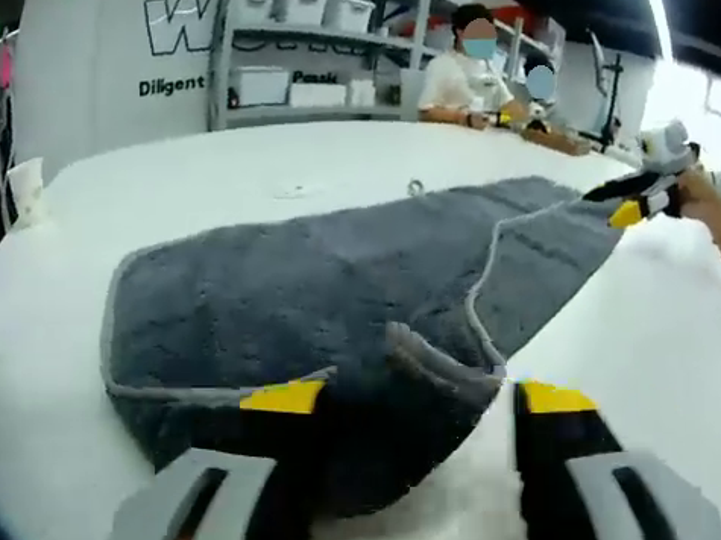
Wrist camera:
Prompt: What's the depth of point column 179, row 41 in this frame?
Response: 64.3 in

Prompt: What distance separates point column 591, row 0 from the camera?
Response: 89.4 in

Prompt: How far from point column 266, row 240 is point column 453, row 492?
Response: 9.1 in

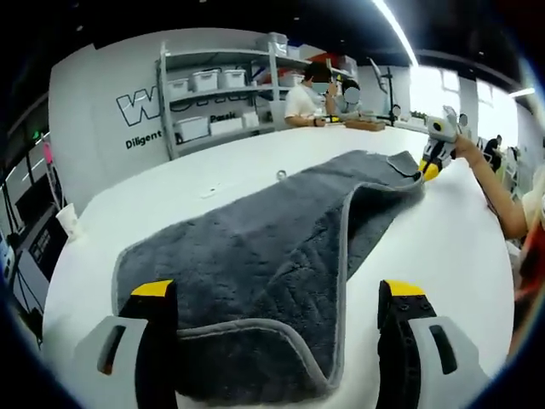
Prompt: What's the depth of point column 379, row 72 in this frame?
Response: 52.2 in

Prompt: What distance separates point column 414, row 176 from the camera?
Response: 12.8 in

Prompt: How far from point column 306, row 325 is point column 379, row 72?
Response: 88.2 in

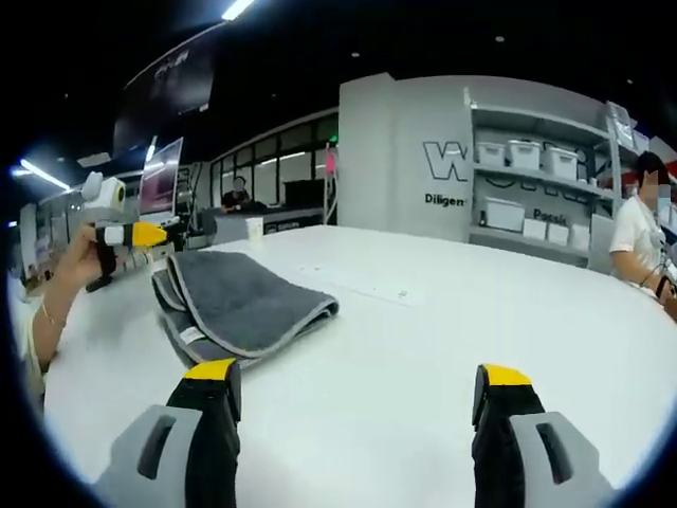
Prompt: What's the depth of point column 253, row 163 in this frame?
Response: 176.5 in

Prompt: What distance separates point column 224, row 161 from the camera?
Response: 197.0 in

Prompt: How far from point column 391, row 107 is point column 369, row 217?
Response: 57.3 in

